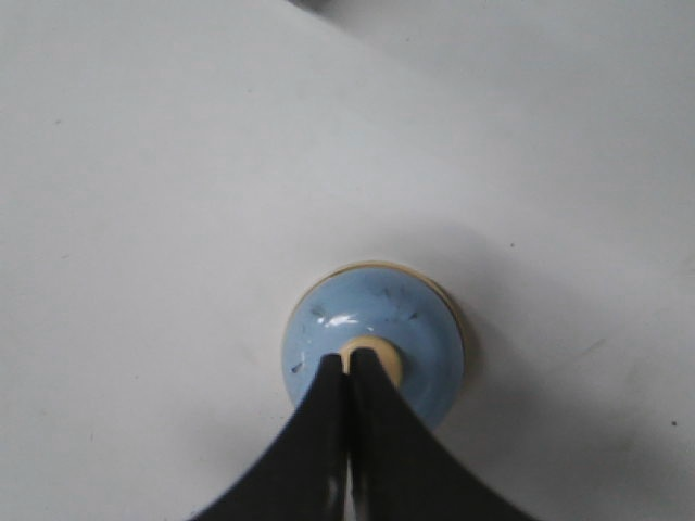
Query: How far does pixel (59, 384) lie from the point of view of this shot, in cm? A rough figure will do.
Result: 20 cm
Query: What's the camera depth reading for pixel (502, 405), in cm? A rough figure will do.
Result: 19 cm
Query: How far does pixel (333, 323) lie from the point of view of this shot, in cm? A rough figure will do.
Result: 16 cm
